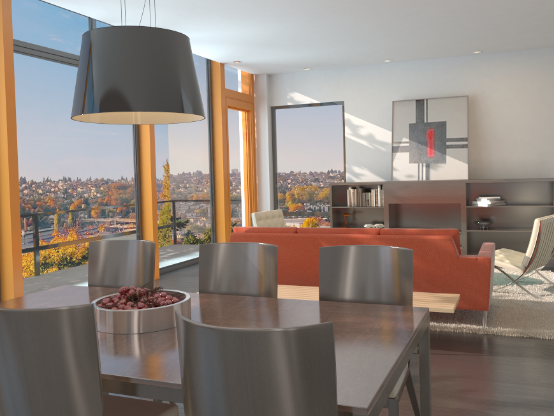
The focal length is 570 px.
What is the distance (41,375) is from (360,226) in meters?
8.05

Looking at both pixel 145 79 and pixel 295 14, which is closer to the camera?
pixel 145 79

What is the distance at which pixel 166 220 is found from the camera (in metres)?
8.04

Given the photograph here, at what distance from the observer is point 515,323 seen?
15.5 ft

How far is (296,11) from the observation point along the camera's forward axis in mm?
6256

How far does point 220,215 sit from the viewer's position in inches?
363

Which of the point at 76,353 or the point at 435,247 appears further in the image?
the point at 435,247

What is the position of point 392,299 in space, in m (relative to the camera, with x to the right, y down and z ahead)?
(0.57, 0.45, 2.80)

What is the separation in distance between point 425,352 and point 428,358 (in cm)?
3

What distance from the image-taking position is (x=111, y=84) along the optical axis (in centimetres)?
221

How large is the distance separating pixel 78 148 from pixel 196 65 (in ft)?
9.72

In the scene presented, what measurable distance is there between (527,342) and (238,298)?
8.53ft

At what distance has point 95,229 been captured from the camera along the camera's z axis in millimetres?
6706

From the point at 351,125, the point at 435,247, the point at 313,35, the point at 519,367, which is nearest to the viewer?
the point at 519,367

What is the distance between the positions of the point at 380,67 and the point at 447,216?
2.80 m

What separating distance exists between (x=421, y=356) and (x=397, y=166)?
683cm

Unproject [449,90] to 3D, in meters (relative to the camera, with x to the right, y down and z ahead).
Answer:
(2.81, -1.91, 9.07)

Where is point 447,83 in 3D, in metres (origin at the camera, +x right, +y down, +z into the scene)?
(2.77, -2.03, 9.07)

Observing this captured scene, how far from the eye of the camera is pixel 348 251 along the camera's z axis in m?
2.91

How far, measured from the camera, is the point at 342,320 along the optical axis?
2427 mm

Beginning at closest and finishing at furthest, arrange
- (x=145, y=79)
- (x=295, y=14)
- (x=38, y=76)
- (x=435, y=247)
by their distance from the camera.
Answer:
1. (x=145, y=79)
2. (x=435, y=247)
3. (x=38, y=76)
4. (x=295, y=14)

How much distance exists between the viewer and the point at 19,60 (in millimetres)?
5667

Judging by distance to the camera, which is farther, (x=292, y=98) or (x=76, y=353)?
(x=292, y=98)
